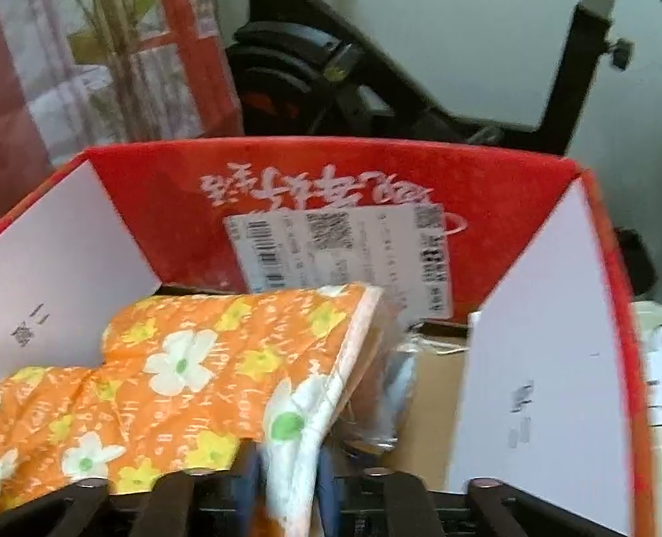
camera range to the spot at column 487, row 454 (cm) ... 18.8
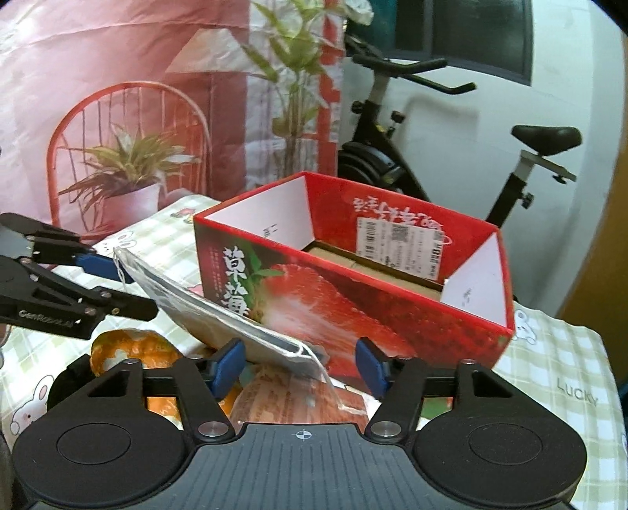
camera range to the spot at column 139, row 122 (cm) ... 51.1
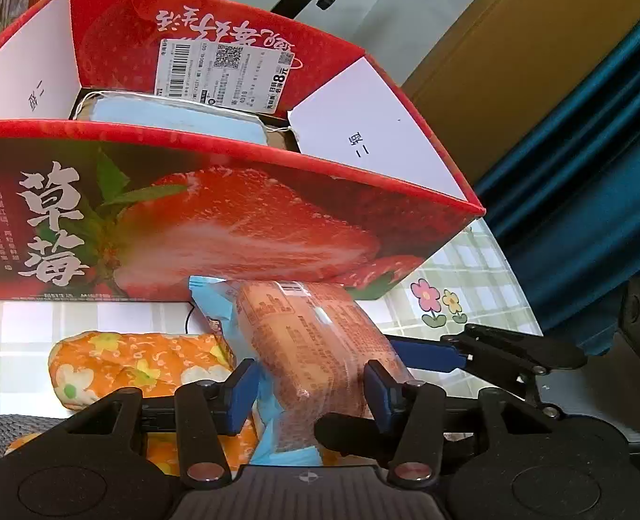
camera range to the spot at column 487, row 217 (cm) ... 87.9
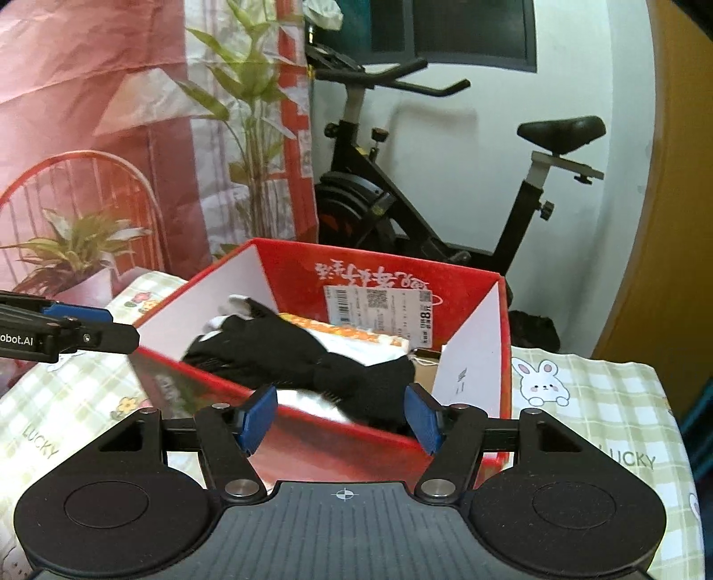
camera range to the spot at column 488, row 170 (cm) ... 101.2
